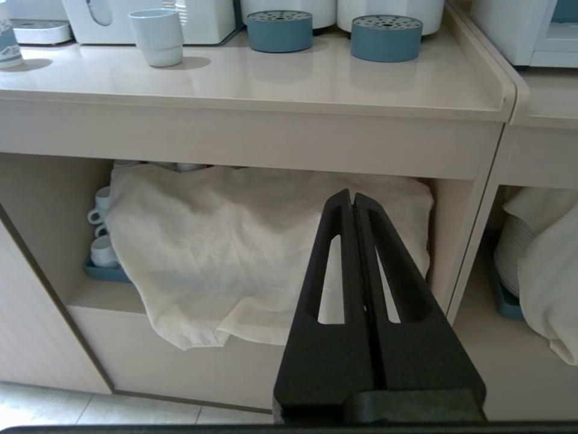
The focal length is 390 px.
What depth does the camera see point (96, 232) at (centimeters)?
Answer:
100.1 cm.
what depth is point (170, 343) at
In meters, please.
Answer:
0.943 m.
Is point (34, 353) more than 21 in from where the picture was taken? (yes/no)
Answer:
Yes.
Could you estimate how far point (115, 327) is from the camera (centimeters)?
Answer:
93.8 cm.
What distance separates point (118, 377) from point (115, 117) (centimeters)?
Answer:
80.5 cm.
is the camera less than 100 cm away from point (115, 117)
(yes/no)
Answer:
Yes.
